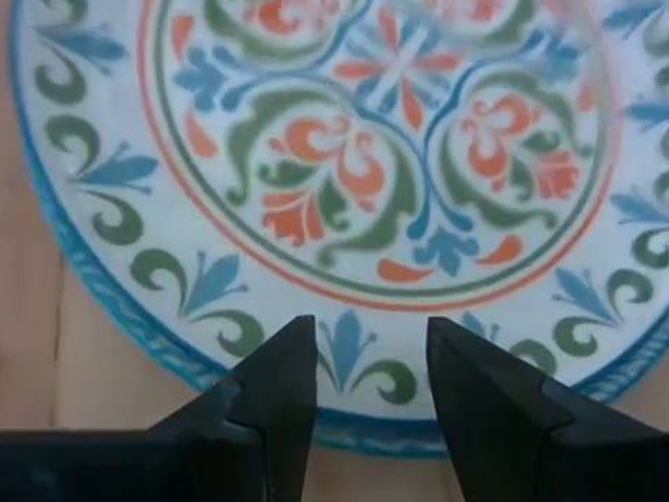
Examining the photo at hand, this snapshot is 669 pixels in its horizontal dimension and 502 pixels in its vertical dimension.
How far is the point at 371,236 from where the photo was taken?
12.2cm

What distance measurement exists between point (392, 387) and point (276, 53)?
97mm

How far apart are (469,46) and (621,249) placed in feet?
0.24

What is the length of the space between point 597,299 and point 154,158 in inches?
4.82

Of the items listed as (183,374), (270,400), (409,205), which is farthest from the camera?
(409,205)

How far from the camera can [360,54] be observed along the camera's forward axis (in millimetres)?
136

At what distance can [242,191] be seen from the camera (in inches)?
4.70

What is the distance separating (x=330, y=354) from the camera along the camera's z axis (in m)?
0.11

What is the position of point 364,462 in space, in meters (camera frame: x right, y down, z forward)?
(0.007, 0.053, 0.115)

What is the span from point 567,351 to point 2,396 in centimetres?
13.9

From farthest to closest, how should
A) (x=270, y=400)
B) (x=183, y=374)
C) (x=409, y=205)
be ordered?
1. (x=409, y=205)
2. (x=183, y=374)
3. (x=270, y=400)

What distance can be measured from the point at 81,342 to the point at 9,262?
28 millimetres

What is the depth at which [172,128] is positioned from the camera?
0.392 feet

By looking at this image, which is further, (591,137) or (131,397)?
(591,137)

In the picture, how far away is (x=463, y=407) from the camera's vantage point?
83mm

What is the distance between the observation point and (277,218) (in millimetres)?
119

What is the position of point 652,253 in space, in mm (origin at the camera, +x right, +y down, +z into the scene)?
(89, 1, 128)

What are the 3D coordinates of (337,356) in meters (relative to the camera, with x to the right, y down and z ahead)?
(0.001, 0.026, 0.112)

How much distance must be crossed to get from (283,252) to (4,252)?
0.07 meters

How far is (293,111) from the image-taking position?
0.13m

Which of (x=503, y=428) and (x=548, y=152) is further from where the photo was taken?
(x=548, y=152)

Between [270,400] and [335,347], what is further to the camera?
[335,347]

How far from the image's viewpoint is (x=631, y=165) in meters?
0.14
